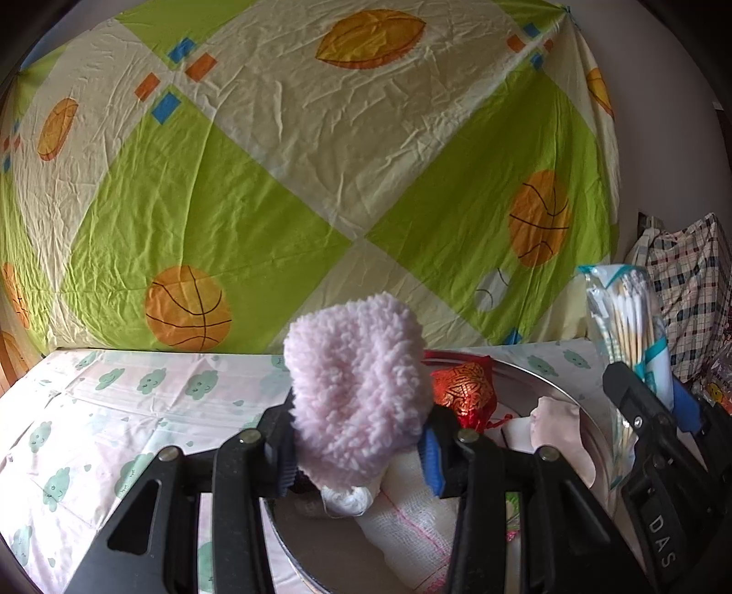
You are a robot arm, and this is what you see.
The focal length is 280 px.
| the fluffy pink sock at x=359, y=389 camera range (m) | 0.09 |
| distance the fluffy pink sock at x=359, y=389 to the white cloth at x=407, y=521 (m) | 0.12 |
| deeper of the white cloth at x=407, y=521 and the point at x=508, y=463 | white cloth at x=407, y=521 |
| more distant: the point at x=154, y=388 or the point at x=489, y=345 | point at x=489, y=345 |
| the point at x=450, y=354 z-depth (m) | 0.29 |
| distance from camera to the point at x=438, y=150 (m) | 0.30 |
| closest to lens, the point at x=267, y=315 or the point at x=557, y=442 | point at x=557, y=442 |
